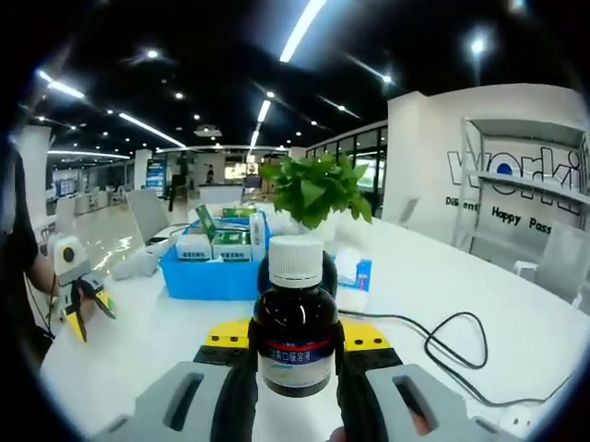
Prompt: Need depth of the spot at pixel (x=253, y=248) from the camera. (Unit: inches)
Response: approximately 14.4 inches

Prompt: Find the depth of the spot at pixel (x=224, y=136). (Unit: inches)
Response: approximately 205.9 inches

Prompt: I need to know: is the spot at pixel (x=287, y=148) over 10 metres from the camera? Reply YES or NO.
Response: NO

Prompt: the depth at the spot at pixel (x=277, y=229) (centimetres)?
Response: approximately 79.0 centimetres

